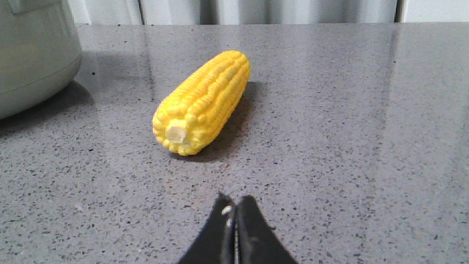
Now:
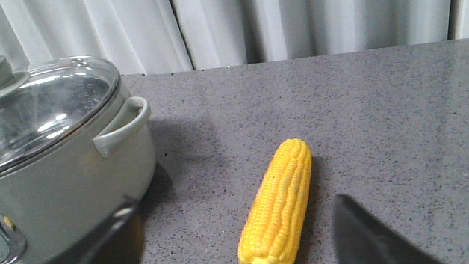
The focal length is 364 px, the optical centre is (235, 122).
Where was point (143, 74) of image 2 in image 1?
[87, 23]
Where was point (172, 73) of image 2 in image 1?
[118, 25]
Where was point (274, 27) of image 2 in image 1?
out of view
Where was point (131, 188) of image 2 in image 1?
[42, 69]
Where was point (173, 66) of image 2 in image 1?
[122, 21]
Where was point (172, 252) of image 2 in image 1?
[78, 138]
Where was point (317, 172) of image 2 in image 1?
[254, 90]
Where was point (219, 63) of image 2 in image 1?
[171, 21]
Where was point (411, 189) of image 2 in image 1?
[346, 104]
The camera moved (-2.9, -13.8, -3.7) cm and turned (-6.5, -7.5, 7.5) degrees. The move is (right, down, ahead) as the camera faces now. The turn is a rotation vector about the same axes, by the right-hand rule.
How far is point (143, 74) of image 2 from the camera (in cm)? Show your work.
In image 1: (87, 23)
Lens distortion: small
With the camera's turn undone = (87, 23) rotated by (6.5, 7.5, -7.5) degrees = (122, 0)
Disparity in y = 0 - 74 = -74 px
Pixels from centre = 0 - 122 = -122 px
Depth = (focal length * move down - pixels from centre * move ahead) / disparity = (364 * (-13.8) - (-122) * (-3.7)) / (-74) = (-5023.2 - 451.4) / (-74) = -5474.6 / (-74) = 74.0 cm
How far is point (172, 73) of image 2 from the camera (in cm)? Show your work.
In image 1: (118, 25)
Lens distortion: small
With the camera's turn undone = (118, 25) rotated by (6.5, 7.5, -7.5) degrees = (151, -3)
Disparity in y = -3 - 73 = -76 px
Pixels from centre = -3 - 122 = -125 px
Depth = (focal length * move down - pixels from centre * move ahead) / disparity = (364 * (-13.8) - (-125) * (-3.7)) / (-76) = (-5023.2 - 462.5) / (-76) = -5485.7 / (-76) = 72.2 cm
